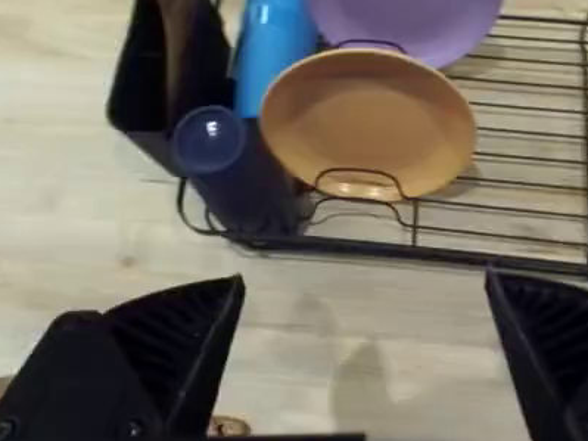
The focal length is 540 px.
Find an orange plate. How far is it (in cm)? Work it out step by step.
Location: (366, 124)
Edges: (260, 111), (475, 136)
Span in the image = √((475 - 260)² + (136 - 111)²) = 216 px
Physical span ≈ 17.3 cm
Distance from the camera = focal length · physical span / span in the image = 540 · 17.3 / 216 = 43.2 cm
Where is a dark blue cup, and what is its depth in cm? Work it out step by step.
Location: (226, 162)
Edges: (203, 197), (270, 153)
Span in the image = √((270 - 203)² + (197 - 153)²) = 80 px
Physical span ≈ 5.8 cm
Distance from the camera = focal length · physical span / span in the image = 540 · 5.8 / 80 = 39.1 cm
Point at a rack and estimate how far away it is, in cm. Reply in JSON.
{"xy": [572, 198], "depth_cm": 52.0}
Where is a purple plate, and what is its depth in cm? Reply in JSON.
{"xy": [411, 6], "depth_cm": 49.5}
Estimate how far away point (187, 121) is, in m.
0.372
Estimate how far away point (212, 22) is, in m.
0.494
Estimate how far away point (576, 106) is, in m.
0.551
